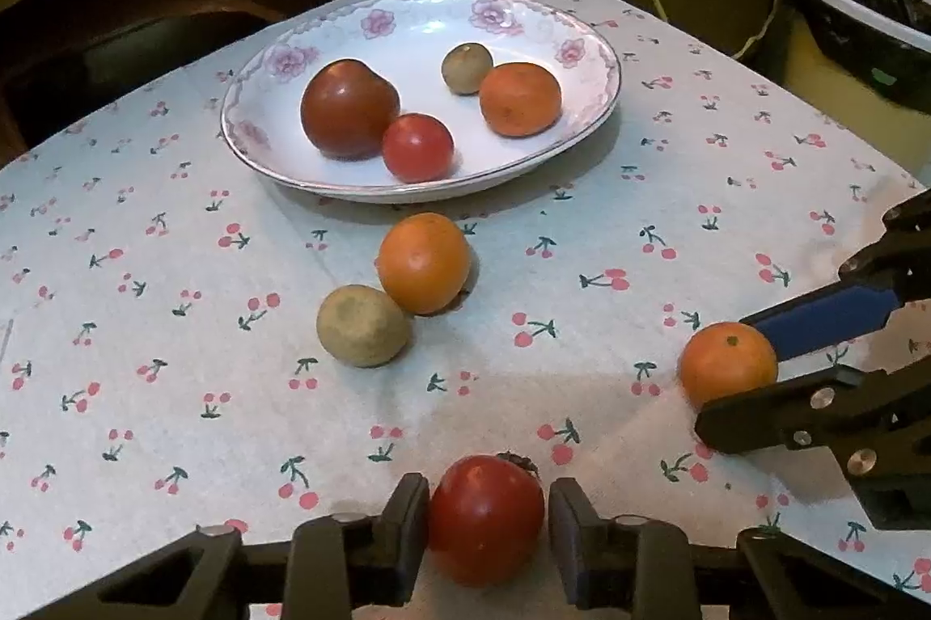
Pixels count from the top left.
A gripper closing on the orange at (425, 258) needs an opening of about 3.1cm.
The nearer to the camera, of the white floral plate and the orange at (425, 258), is the orange.
